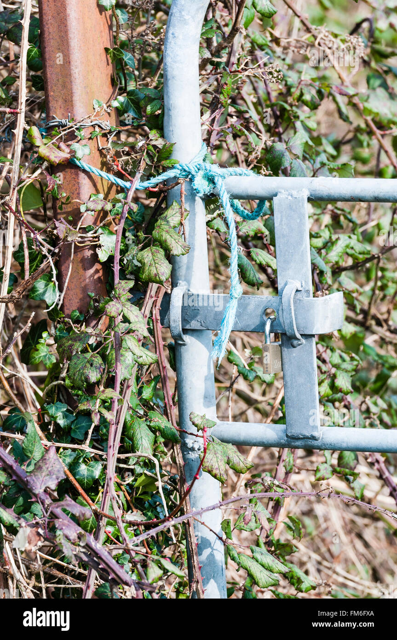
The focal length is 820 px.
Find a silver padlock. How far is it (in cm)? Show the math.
Position in the image: (271, 351)
Edge pixels: (267, 317), (273, 372)
Span in pixels = sqrt((273 - 267)^2 + (372 - 317)^2) = 55 px
True span: about 7.8 cm
Distance from the camera = focal length * true span / span in pixels = 820 * 7.8 / 55 = 116.3 cm
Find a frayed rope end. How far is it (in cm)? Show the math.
Position in the image: (224, 331)
Edge pixels: (216, 368), (234, 298)
Span in pixels = sqrt((234 - 216)^2 + (368 - 298)^2) = 72 px
True span: about 10.2 cm
Distance from the camera = focal length * true span / span in pixels = 820 * 10.2 / 72 = 116.2 cm
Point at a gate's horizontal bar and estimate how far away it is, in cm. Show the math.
Position in the image: (255, 310)
Edge pixels: (162, 310), (342, 314)
Span in pixels = sqrt((342 - 162)^2 + (314 - 310)^2) = 180 px
True span: about 26.0 cm
Distance from the camera = focal length * true span / span in pixels = 820 * 26.0 / 180 = 118.4 cm
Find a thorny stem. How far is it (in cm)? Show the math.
Position in the image: (178, 451)
Edge pixels: (160, 290), (201, 597)
Span in pixels = sqrt((201 - 160)^2 + (597 - 290)^2) = 310 px
True span: about 47.8 cm
Distance from the camera = focal length * true span / span in pixels = 820 * 47.8 / 310 = 126.4 cm
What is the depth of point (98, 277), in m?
1.300
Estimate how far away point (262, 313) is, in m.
1.177
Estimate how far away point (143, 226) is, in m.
1.322
